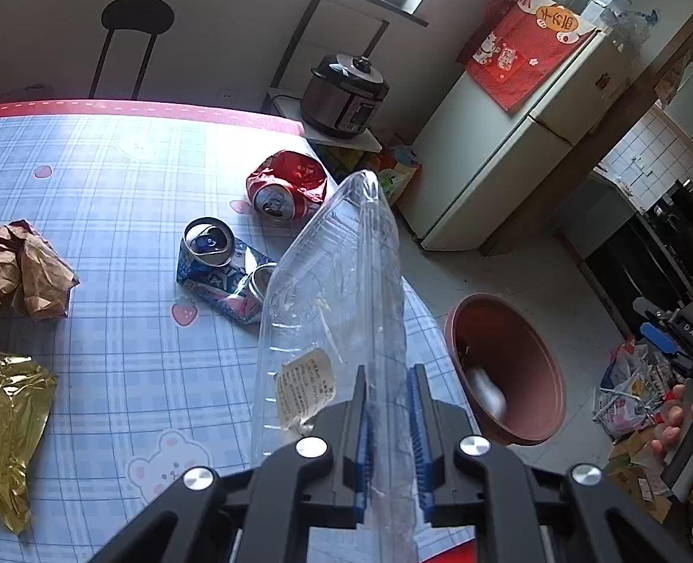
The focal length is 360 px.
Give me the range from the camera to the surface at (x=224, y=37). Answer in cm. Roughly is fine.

Around 106 centimetres.

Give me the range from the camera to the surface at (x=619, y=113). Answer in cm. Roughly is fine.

Around 129 centimetres.

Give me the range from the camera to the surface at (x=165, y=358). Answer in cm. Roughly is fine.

Around 27 centimetres.

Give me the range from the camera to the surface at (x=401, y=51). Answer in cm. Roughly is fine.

Around 141 centimetres.

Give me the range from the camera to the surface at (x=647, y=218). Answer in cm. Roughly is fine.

Around 234 centimetres.

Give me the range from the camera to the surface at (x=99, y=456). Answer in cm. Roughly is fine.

Around 20 centimetres.

